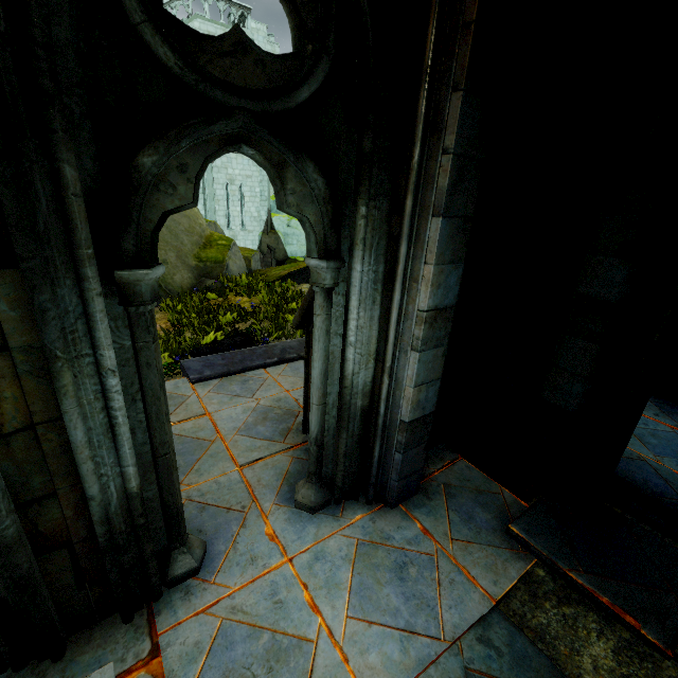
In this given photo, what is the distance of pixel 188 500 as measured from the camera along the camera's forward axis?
308 centimetres

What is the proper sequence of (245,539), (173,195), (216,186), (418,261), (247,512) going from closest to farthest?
1. (173,195)
2. (418,261)
3. (245,539)
4. (247,512)
5. (216,186)

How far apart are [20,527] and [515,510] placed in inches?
144

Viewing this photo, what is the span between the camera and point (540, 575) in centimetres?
266

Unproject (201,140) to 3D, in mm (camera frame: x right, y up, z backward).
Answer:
(-671, 972, -1658)

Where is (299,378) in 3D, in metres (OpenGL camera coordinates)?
(-0.62, -0.62, -5.29)

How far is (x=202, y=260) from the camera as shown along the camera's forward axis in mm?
11211

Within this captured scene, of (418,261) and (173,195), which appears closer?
(173,195)

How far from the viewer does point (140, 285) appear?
168 cm

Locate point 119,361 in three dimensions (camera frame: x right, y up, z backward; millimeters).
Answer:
(-1157, -120, -1784)

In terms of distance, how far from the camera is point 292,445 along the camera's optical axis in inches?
151

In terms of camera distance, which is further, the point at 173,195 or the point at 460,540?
the point at 460,540

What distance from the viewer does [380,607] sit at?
7.75 ft

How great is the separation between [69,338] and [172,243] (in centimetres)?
1028

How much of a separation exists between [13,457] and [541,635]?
3372 mm

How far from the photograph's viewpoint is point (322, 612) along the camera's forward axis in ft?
7.57

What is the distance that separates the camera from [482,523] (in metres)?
3.04

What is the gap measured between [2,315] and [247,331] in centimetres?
572

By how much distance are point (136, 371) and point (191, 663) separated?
1774 mm

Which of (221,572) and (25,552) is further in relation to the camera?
(221,572)

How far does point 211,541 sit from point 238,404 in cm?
198

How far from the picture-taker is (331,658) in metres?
2.08

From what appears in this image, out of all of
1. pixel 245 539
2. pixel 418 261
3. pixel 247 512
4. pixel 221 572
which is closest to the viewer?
pixel 418 261
